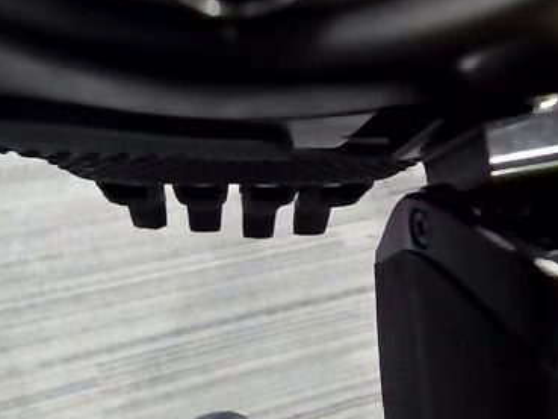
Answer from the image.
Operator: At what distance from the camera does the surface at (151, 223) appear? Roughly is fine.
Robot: I'd estimate 14 centimeters.
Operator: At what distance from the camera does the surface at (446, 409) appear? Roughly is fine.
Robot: I'd estimate 5 centimeters.
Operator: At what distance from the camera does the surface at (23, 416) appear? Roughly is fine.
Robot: I'd estimate 50 centimeters.
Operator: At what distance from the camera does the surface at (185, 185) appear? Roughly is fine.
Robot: I'd estimate 9 centimeters.
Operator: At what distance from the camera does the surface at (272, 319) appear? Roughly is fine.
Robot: I'd estimate 63 centimeters.
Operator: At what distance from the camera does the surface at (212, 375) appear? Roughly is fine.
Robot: I'd estimate 57 centimeters.
